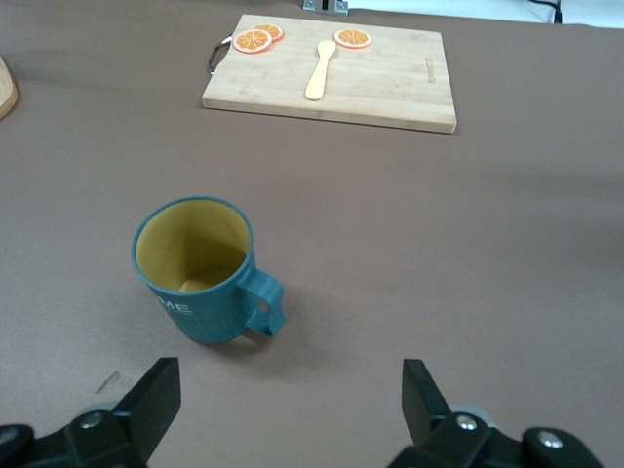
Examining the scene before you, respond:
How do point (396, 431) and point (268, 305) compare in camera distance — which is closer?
point (268, 305)

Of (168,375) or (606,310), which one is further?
(606,310)

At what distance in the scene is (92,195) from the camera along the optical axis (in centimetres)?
40.6

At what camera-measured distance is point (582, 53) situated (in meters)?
0.627

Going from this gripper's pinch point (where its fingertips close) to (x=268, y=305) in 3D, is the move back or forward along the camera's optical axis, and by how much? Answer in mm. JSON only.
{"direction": "forward", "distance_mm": 94}

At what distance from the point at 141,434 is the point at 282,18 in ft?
2.164

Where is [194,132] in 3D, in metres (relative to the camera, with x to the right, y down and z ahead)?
(-0.151, -0.133, 0.472)

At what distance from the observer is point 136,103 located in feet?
1.645

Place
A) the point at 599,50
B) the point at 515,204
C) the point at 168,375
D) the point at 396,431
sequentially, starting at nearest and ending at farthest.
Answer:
the point at 168,375 → the point at 396,431 → the point at 515,204 → the point at 599,50

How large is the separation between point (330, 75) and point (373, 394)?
41.9cm

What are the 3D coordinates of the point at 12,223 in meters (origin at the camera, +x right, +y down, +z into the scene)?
(-0.307, -0.015, 0.380)

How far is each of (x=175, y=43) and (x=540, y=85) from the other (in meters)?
0.569

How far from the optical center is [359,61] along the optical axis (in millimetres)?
552

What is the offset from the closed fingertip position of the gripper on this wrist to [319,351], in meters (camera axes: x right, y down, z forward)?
(0.014, 0.033, 0.154)

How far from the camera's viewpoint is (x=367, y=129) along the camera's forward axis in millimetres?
490

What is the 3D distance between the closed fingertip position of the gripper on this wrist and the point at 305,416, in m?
0.144

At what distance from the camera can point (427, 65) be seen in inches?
21.82

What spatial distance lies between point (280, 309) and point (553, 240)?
0.305 meters

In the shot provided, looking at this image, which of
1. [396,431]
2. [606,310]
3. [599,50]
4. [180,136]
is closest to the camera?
[396,431]

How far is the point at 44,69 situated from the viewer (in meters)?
0.538

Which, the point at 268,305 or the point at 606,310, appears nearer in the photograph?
the point at 268,305

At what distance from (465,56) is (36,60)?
2.148 feet

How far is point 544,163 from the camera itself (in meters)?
0.466

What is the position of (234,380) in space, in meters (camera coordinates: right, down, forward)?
(-0.064, 0.114, 0.301)

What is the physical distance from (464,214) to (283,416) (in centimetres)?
27.9

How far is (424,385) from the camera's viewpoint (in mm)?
126

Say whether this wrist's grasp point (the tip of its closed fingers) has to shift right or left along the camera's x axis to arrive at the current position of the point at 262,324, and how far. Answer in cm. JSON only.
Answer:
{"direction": "left", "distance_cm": 3.3}
